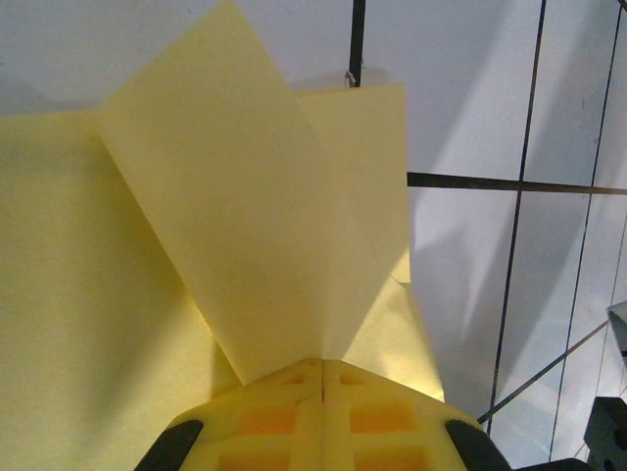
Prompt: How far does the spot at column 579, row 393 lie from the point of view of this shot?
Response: 0.274 m.

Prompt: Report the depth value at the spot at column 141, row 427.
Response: 0.068 m.

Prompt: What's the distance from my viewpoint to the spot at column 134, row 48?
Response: 0.059 m.

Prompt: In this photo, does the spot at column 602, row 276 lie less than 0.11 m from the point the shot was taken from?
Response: No.

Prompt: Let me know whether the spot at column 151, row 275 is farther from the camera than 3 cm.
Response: Yes.

